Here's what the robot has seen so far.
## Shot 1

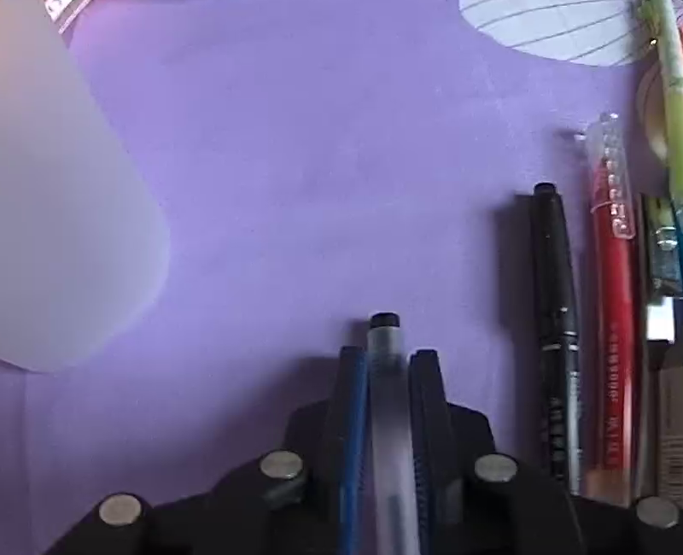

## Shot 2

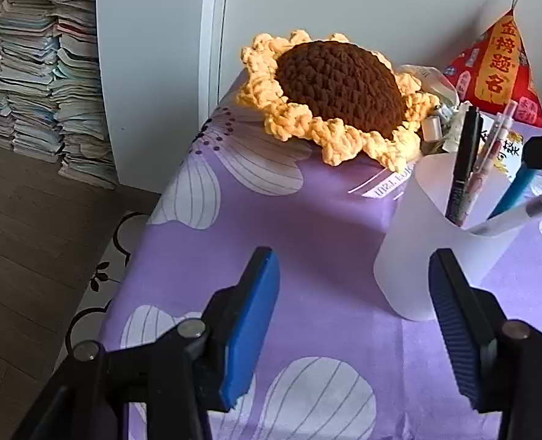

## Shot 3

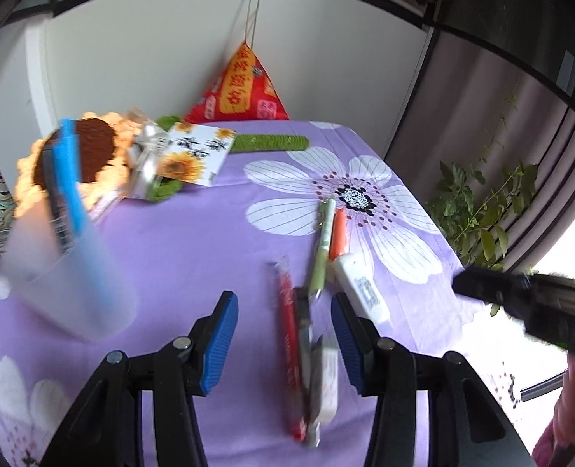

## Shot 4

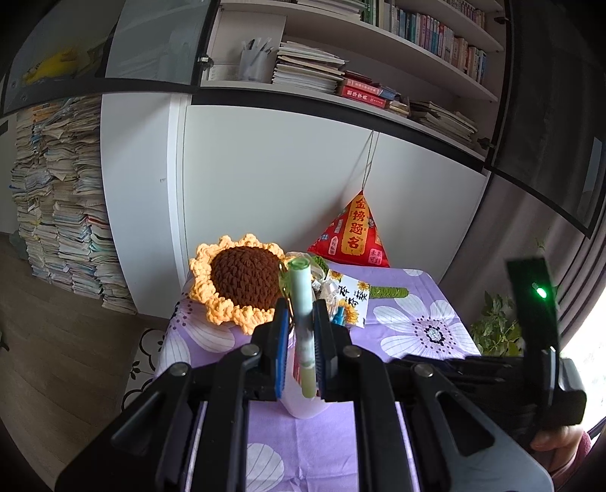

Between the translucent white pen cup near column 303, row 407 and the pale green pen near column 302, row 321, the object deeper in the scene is the translucent white pen cup.
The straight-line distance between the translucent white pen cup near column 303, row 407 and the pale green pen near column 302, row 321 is 172 mm.
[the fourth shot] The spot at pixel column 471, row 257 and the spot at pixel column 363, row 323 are 790 mm apart.
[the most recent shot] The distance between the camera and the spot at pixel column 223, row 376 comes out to 64 mm.
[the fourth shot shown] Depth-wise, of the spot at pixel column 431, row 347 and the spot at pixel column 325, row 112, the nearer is the spot at pixel column 431, row 347.
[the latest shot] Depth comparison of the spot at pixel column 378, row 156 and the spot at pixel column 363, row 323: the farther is the spot at pixel column 378, row 156.
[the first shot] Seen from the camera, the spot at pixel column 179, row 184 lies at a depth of 153 mm.
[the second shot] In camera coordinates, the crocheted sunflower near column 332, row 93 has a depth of 309 mm.
